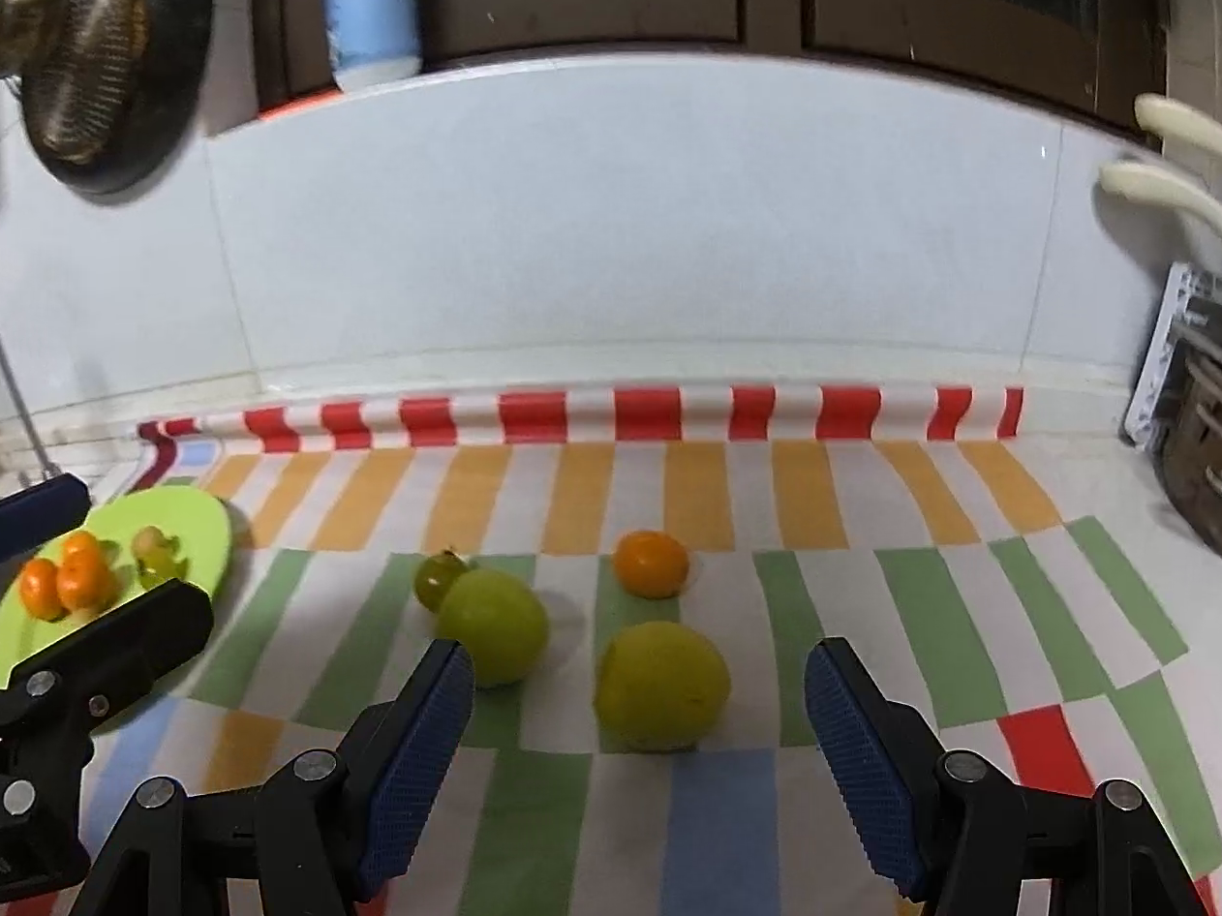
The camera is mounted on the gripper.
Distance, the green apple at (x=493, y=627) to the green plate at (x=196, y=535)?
~241 millimetres
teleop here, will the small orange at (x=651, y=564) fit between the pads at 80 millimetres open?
yes
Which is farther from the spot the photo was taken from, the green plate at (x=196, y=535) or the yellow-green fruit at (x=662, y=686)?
the green plate
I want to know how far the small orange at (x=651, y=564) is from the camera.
~273 millimetres
